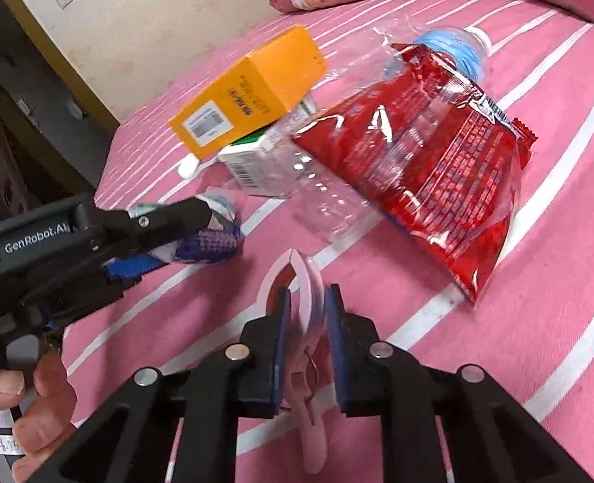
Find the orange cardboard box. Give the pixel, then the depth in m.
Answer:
(249, 93), 0.157 m

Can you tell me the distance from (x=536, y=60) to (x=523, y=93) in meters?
0.074

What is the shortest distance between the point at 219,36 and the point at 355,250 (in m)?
1.544

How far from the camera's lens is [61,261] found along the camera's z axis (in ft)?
0.290

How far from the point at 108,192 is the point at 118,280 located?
445 millimetres

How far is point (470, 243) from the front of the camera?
0.338 ft

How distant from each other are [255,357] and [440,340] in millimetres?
78

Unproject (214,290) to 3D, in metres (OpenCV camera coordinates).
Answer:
(-0.055, 0.033, 0.192)

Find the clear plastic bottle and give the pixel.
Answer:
(336,199)

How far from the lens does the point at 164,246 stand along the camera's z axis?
5.94 inches

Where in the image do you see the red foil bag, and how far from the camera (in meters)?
[427, 175], 0.108 meters

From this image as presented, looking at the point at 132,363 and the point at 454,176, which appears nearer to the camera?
the point at 454,176

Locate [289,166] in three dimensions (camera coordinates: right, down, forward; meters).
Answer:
(-0.005, -0.050, 0.195)

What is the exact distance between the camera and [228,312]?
0.577ft

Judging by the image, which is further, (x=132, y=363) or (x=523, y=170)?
(x=132, y=363)

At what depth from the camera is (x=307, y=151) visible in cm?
11.0

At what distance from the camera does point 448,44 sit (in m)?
0.142

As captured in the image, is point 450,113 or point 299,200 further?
point 299,200

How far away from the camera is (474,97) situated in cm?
12.1

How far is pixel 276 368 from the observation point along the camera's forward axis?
0.078m
